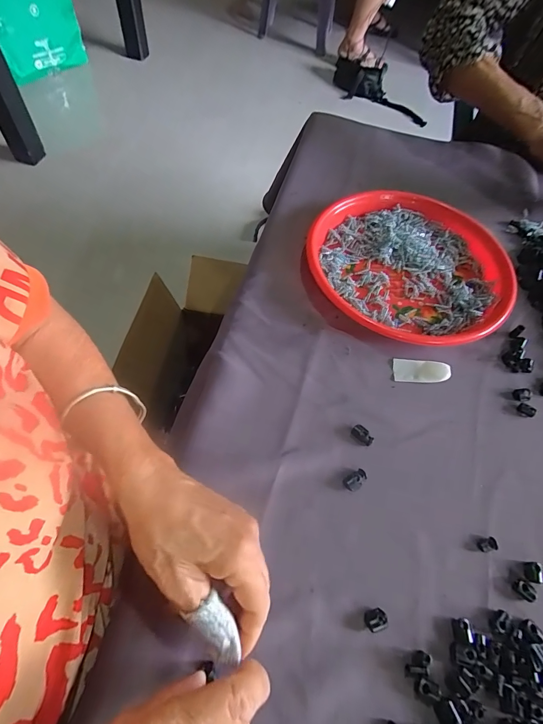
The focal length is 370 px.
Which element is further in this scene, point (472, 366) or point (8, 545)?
point (472, 366)

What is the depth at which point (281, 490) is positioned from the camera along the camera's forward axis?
0.318m

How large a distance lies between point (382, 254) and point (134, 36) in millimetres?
1836

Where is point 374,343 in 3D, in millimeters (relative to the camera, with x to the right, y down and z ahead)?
(109, -20, 396)

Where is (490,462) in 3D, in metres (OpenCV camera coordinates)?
(0.201, 0.093, 0.343)

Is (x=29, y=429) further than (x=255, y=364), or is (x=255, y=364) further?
(x=255, y=364)

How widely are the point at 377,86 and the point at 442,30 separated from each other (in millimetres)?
1296

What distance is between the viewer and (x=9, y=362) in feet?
0.800

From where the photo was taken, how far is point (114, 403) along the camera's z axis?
0.861 feet

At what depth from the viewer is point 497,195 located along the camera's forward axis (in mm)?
544

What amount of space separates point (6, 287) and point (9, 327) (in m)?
0.027

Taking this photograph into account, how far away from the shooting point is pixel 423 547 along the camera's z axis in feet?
0.996

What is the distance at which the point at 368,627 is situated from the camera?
27.2 cm

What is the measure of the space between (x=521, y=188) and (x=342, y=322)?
37.1 centimetres

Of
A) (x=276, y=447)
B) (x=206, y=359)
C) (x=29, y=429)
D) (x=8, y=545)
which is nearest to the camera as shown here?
(x=8, y=545)

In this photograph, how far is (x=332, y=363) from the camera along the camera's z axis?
384 mm

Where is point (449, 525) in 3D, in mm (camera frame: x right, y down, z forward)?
(150, 138, 314)

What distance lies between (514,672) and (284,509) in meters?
0.191

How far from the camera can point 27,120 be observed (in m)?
1.163

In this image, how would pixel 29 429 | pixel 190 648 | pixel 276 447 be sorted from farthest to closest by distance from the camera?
pixel 276 447 → pixel 190 648 → pixel 29 429

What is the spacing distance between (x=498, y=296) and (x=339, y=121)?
0.419 metres

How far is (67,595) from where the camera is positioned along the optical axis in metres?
0.235

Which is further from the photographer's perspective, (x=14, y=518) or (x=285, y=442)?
(x=285, y=442)
